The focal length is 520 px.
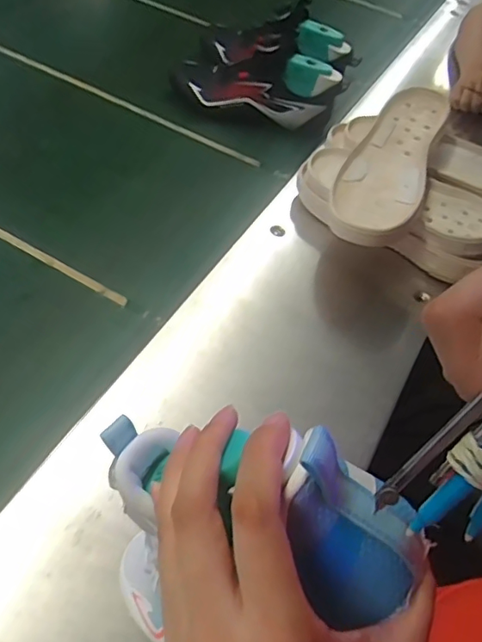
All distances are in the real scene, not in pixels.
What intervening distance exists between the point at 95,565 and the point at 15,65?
2.517ft

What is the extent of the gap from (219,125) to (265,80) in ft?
0.292

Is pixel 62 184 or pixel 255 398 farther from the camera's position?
pixel 62 184

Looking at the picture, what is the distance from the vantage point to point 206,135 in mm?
771

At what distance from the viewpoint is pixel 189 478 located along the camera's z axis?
19.2 cm

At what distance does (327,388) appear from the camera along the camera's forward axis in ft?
1.623

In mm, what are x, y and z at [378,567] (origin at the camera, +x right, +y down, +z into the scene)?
(53, 96, 200)

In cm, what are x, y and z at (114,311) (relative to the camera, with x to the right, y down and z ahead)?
(-13.7, -0.9, 55.5)

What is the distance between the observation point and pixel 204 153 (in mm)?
752

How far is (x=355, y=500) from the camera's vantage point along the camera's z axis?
0.643 feet

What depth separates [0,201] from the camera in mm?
635

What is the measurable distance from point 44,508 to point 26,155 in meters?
0.490

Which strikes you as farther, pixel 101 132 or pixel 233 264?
pixel 101 132

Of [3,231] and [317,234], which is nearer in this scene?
[3,231]

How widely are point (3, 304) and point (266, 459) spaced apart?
17.41 inches

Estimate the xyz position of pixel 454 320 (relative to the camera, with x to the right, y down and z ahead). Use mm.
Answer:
(68, 0, 170)

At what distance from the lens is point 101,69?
1.093 meters

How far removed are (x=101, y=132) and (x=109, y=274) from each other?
260 millimetres

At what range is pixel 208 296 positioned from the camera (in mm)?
552

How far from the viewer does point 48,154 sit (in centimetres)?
70.0

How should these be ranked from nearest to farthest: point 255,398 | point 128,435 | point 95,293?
point 128,435, point 255,398, point 95,293

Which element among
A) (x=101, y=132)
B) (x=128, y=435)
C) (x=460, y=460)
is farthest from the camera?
(x=101, y=132)

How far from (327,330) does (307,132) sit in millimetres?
376
